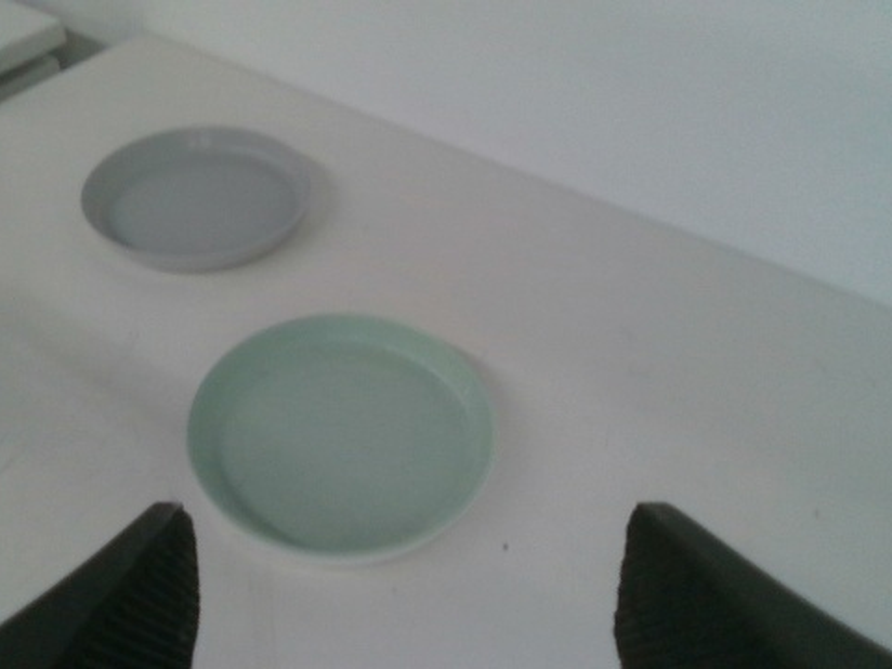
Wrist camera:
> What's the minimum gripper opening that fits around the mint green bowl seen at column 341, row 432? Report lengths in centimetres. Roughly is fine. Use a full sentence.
The true width of the mint green bowl seen at column 341, row 432 is 18 cm.
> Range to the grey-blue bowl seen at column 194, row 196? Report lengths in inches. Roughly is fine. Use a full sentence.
Along the camera's viewing axis, the grey-blue bowl seen at column 194, row 196 is 28 in out.
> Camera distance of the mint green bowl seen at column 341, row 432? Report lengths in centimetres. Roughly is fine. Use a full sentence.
The distance between the lens and the mint green bowl seen at column 341, row 432 is 52 cm.
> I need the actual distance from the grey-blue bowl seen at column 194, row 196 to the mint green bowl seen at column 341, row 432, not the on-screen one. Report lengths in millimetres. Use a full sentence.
The grey-blue bowl seen at column 194, row 196 and the mint green bowl seen at column 341, row 432 sit about 287 mm from each other.
